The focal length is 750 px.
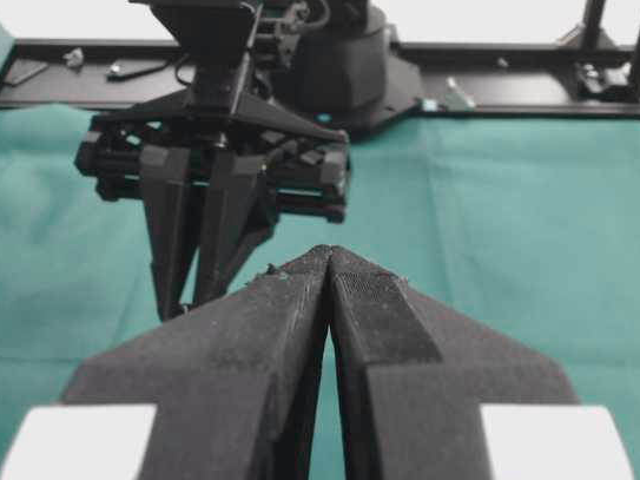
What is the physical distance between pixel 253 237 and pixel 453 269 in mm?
228

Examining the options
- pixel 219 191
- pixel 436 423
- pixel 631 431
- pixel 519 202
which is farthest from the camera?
pixel 519 202

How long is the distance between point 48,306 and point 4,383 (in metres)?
0.066

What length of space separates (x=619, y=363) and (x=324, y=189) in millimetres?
245

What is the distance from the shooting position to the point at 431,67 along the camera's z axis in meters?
0.783

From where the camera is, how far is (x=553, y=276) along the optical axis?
527 millimetres

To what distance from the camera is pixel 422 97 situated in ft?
2.364

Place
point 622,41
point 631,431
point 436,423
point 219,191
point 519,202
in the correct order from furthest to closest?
1. point 622,41
2. point 519,202
3. point 631,431
4. point 219,191
5. point 436,423

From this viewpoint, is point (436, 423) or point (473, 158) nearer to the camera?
point (436, 423)

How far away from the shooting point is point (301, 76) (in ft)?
2.180

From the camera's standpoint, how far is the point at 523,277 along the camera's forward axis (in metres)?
0.524

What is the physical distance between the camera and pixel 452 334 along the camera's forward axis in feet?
0.239

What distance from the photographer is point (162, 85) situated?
0.750 m

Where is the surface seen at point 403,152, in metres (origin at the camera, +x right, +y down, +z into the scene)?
(0.072, -0.075, 0.648)

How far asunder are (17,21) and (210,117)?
2.103 ft

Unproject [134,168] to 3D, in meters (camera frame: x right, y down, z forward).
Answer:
(-0.086, -0.033, 0.348)

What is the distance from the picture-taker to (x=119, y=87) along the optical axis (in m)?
0.743

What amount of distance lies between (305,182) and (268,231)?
2.9cm

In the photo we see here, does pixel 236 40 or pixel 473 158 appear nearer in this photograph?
pixel 236 40

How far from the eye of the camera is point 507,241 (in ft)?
1.820

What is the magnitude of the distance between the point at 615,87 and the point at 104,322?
1.772 feet

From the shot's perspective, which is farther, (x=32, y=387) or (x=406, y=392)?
(x=32, y=387)

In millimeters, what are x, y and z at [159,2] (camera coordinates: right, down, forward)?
(-61, -90, 285)
